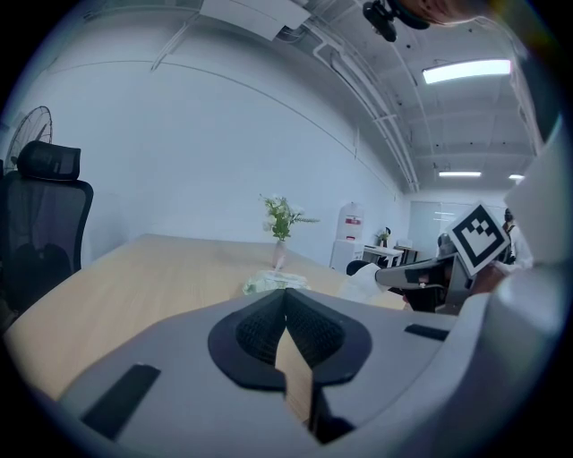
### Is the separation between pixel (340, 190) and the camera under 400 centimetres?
yep

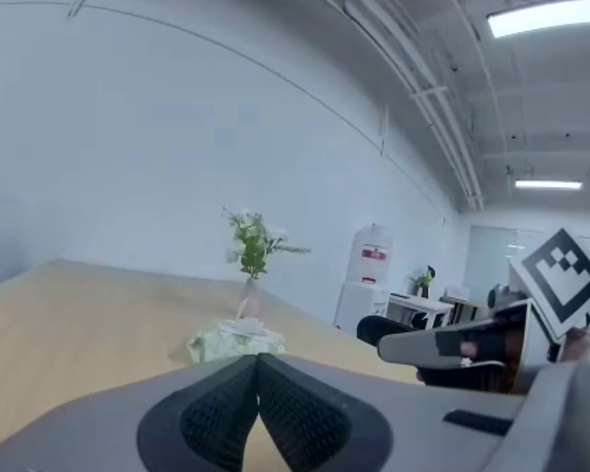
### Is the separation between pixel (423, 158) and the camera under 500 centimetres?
yep

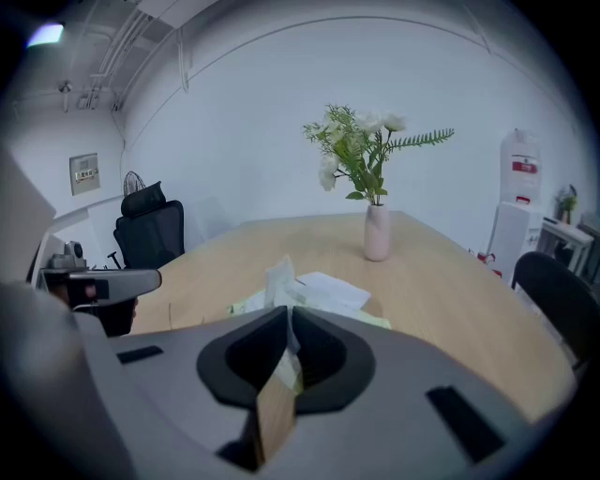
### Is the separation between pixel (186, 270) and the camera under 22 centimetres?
nope

